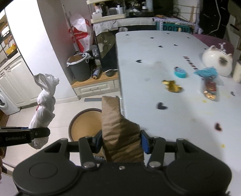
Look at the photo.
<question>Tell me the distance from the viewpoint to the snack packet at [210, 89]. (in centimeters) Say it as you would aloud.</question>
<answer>thirty centimetres</answer>
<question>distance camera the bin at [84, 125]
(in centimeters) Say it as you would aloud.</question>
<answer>sixty-nine centimetres</answer>
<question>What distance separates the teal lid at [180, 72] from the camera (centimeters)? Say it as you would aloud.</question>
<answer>thirty-eight centimetres</answer>
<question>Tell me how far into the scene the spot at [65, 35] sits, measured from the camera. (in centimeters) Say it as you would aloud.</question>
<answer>one hundred three centimetres</answer>
